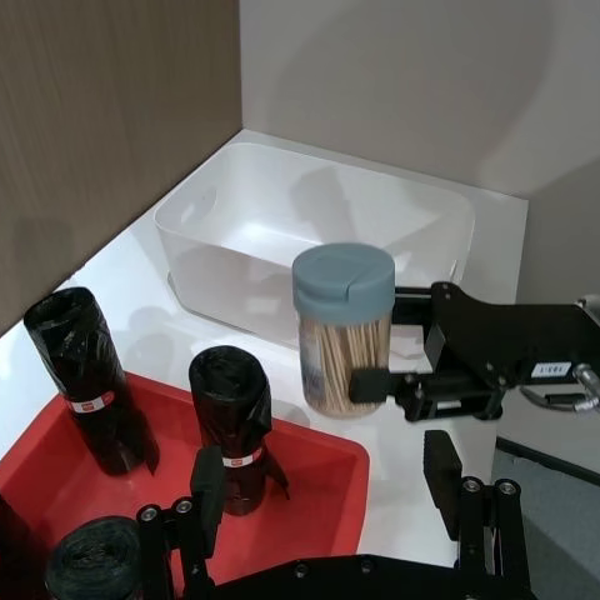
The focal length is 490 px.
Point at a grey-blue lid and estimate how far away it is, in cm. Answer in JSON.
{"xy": [344, 281], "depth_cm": 21.9}
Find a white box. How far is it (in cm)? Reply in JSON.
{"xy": [269, 199], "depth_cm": 62.8}
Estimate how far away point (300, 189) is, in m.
0.604
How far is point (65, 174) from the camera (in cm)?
52.3
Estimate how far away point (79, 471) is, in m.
0.401
